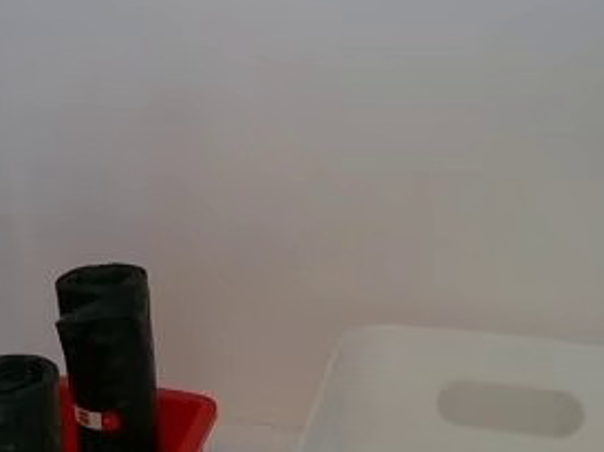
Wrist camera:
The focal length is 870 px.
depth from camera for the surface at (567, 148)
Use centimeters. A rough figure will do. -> 52
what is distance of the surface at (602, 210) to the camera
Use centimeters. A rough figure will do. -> 53
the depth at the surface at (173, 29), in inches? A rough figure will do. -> 21
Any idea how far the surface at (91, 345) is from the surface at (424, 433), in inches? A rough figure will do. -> 8
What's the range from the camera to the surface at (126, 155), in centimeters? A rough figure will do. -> 57
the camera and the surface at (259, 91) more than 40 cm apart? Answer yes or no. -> Yes.
